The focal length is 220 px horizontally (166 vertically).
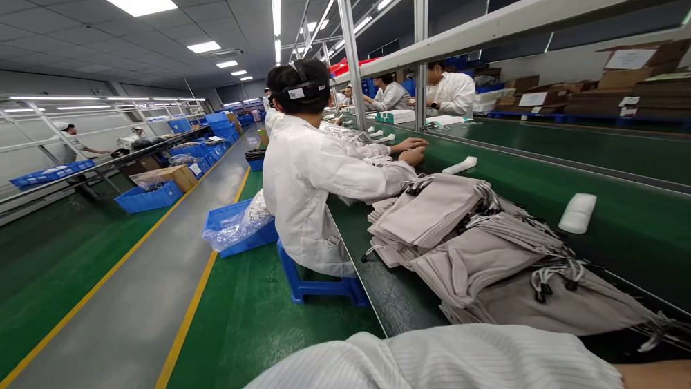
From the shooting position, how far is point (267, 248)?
1569mm

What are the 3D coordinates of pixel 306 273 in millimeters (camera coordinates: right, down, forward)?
(-232, 608, 1303)

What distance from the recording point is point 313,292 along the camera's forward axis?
109.1 cm

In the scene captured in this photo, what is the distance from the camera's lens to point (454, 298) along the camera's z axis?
0.32 metres

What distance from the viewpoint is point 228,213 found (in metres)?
1.72

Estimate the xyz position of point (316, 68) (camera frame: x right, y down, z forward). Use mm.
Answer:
(-77, -447, 542)

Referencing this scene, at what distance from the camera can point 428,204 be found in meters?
0.45

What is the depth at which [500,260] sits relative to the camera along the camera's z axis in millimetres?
354

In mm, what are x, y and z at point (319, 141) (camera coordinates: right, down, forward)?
(-67, -180, 537)

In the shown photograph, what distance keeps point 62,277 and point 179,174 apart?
6.162 feet

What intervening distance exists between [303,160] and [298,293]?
919 millimetres

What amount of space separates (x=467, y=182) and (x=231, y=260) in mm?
1599

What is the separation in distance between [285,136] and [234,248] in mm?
1321

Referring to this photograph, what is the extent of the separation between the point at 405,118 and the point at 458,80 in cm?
56.9

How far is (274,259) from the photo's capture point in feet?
4.86

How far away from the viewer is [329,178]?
0.59 m

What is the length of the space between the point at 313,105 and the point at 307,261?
2.444ft

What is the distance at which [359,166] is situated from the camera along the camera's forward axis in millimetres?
599
